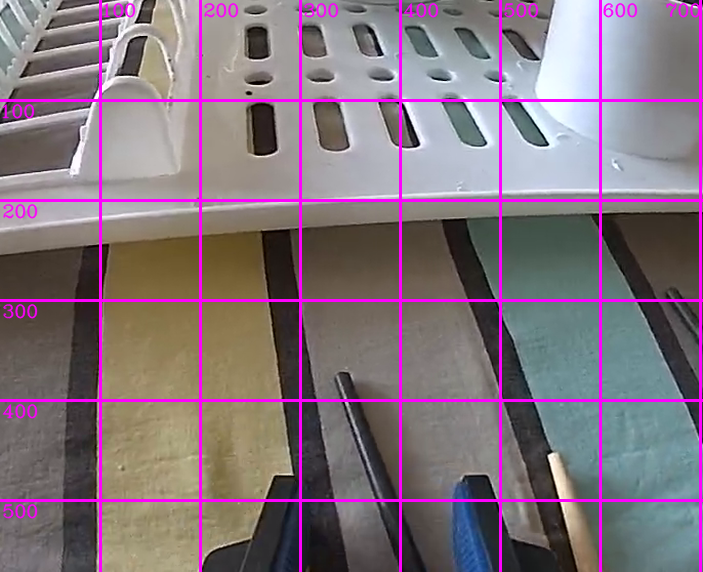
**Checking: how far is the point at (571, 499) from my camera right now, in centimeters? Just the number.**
13

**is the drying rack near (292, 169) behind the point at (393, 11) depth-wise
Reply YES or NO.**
NO

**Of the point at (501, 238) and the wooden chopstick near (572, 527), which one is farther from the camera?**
point at (501, 238)

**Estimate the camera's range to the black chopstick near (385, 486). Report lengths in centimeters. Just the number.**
13

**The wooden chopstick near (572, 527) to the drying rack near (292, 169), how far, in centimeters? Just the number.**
13

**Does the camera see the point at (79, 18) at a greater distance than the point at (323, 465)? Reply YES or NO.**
YES

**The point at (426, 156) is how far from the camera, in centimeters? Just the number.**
19

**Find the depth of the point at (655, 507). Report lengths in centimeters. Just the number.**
13

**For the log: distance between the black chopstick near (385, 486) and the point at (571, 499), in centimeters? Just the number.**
4

